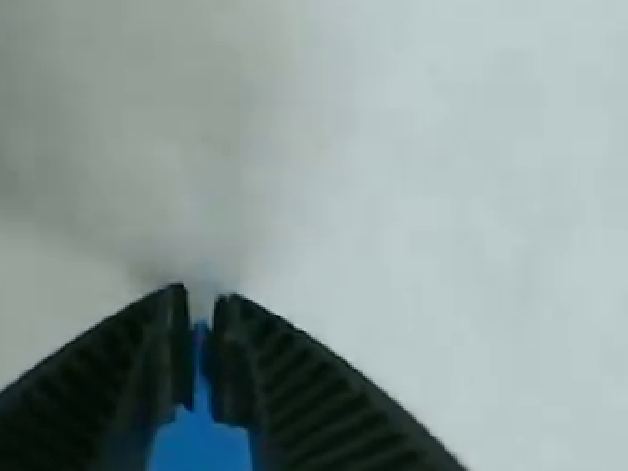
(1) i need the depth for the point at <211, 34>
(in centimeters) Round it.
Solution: 11
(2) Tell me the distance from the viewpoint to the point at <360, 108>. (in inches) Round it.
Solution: 4
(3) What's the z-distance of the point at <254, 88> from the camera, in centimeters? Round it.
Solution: 11
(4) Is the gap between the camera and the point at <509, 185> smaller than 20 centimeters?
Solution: yep
